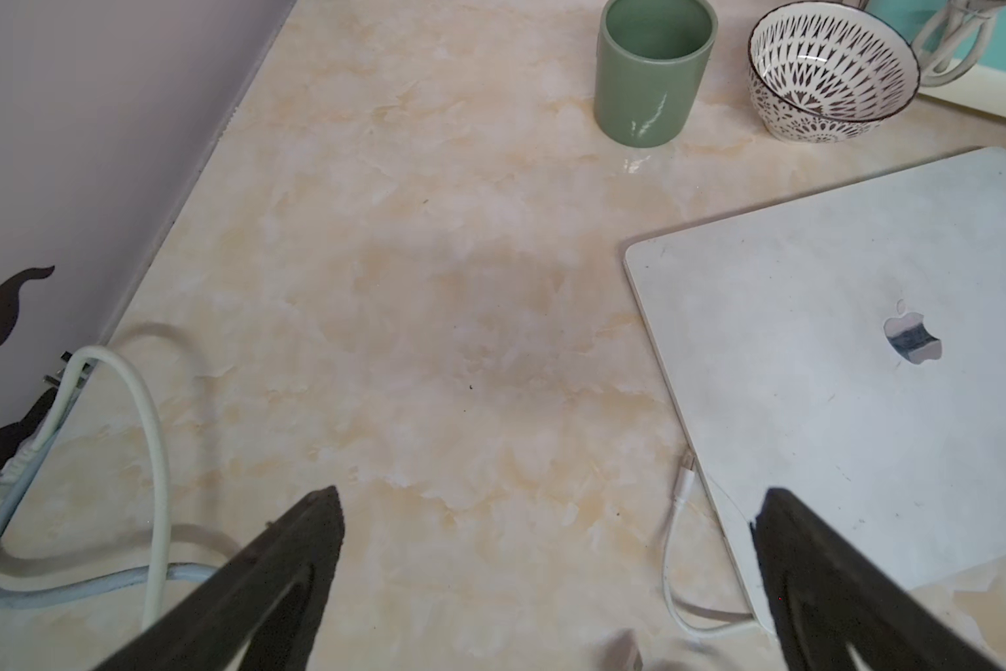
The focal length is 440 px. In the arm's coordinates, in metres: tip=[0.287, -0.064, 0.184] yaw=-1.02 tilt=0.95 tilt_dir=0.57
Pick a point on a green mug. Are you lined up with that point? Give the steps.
Green mug: pixel (656, 30)
Going straight down, the gripper lands at: (550, 519)
Gap right in the image ≈ 0.087 m
Gap up in the image ≈ 0.310 m
Image right, in the arm's axes = (cos(yaw), sin(yaw)) = (cos(-1.02), sin(-1.02)) = (0.523, -0.852)
Image up, in the arm's axes = (-sin(yaw), cos(yaw)) = (0.852, 0.523)
Move = gap right · image right + gap up · image up = 0.087 · (0.523, -0.852) + 0.310 · (0.852, 0.523) = (0.310, 0.088) m
Goal = tip + move = (0.287, -0.064) + (0.310, 0.088) = (0.597, 0.024) m
Length of the move = √(0.310² + 0.088²) = 0.322 m
Lined up (within 0.02 m)? 0.322 ≥ 0.02, so no
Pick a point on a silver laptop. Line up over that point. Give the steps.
Silver laptop: pixel (910, 352)
Going straight down, the gripper lands at: (550, 519)
Gap right in the image ≈ 0.218 m
Gap up in the image ≈ 0.081 m
Image right, in the arm's axes = (cos(yaw), sin(yaw)) = (cos(-1.02), sin(-1.02)) = (0.523, -0.852)
Image up, in the arm's axes = (-sin(yaw), cos(yaw)) = (0.852, 0.523)
Move = gap right · image right + gap up · image up = 0.218 · (0.523, -0.852) + 0.081 · (0.852, 0.523) = (0.183, -0.143) m
Goal = tip + move = (0.287, -0.064) + (0.183, -0.143) = (0.470, -0.207) m
Length of the move = √(0.183² + (-0.143)²) = 0.232 m
Lined up before moving (within 0.02 m)? 0.232 ≥ 0.02, so no
